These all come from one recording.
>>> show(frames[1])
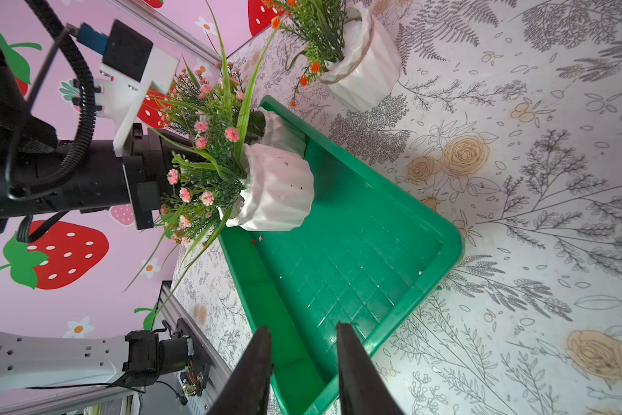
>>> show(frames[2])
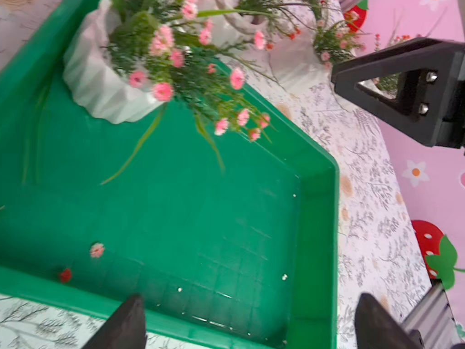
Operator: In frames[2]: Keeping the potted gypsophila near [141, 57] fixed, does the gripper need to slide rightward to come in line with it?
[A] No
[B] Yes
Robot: [A]
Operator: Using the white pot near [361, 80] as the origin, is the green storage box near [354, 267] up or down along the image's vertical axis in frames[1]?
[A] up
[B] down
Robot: [B]
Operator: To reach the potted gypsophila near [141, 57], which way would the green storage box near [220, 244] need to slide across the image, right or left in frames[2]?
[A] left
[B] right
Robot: [A]
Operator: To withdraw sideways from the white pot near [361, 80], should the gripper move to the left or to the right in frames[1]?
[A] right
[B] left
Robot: [B]
